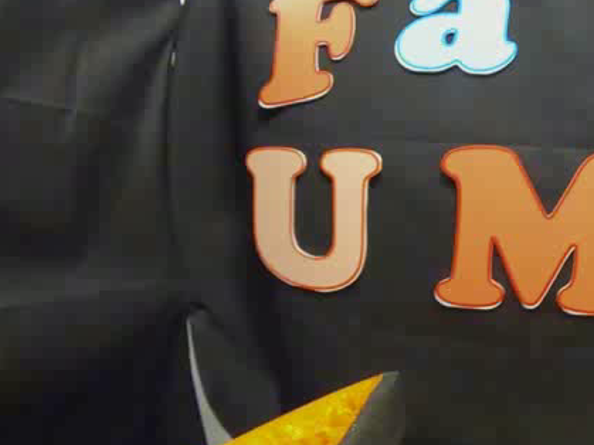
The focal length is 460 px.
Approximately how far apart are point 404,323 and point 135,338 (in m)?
0.614

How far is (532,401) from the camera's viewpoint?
643 millimetres

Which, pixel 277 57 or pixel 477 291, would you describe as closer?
pixel 477 291

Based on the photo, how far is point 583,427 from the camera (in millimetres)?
590

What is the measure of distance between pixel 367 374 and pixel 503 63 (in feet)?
2.409

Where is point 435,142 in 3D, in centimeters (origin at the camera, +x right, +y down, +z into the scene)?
(24.5, -16.3, 76.7)

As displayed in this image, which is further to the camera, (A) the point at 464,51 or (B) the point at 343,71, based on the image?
(B) the point at 343,71

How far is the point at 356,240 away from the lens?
0.874 meters

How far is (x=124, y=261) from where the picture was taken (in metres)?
0.971

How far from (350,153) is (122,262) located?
22.60 inches

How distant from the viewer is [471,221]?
28.17 inches

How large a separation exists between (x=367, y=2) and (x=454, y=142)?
42.5cm

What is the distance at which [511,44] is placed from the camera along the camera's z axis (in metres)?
0.688

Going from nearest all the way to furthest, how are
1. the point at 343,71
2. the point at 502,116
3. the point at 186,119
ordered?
the point at 502,116
the point at 343,71
the point at 186,119

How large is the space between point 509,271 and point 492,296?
2.37 inches

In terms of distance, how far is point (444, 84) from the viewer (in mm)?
762

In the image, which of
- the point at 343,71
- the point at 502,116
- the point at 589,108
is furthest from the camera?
the point at 343,71

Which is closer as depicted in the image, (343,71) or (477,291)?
(477,291)

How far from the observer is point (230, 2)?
1105 millimetres

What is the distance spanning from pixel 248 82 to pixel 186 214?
38.6 centimetres

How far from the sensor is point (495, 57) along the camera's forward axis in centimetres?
70.6

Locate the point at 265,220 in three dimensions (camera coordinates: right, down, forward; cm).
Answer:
(-7.1, -0.4, 102.0)

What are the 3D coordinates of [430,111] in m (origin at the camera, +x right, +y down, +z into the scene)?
(0.237, -0.232, 0.777)
